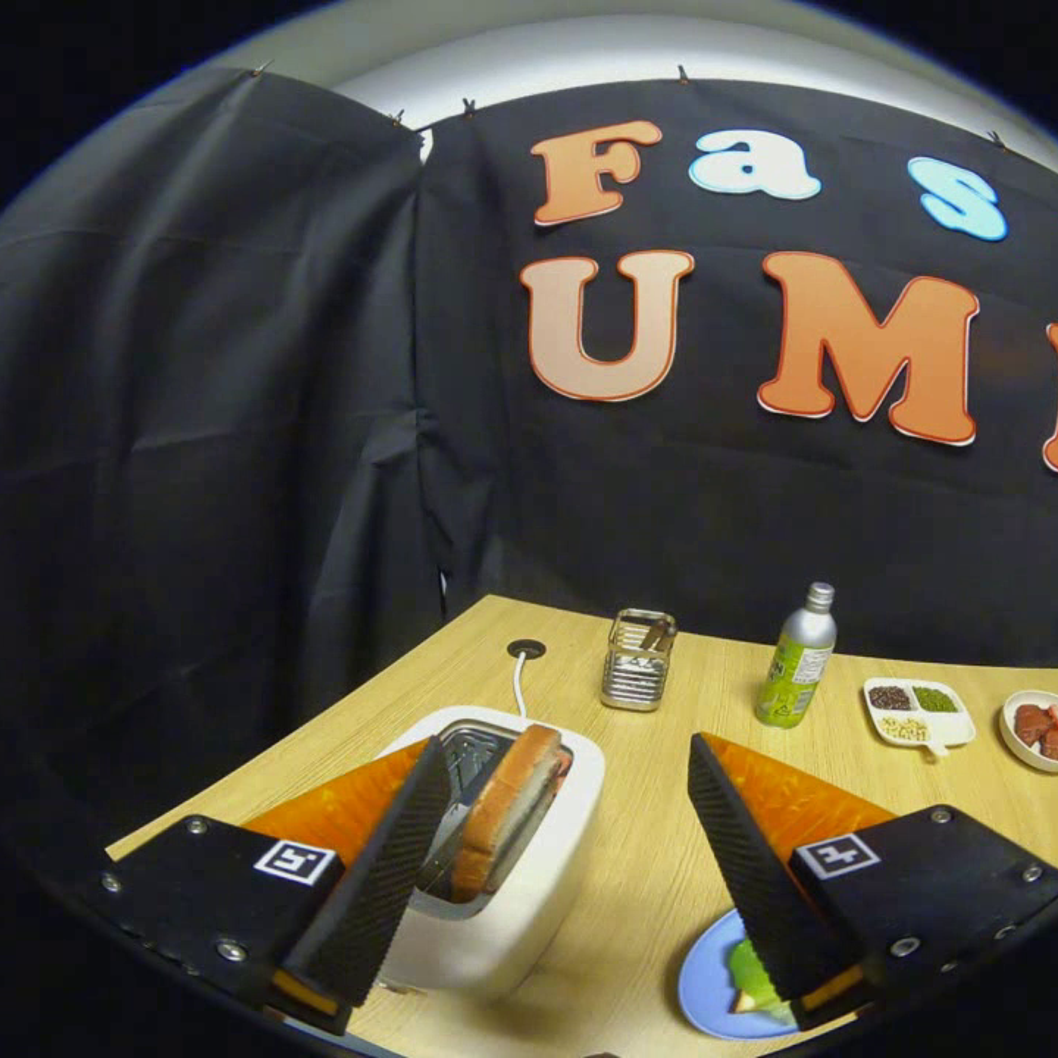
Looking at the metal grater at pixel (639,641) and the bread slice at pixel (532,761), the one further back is the metal grater.
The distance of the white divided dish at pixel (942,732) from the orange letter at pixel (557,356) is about 93.6 cm.
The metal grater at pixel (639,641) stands 12.3 cm high.
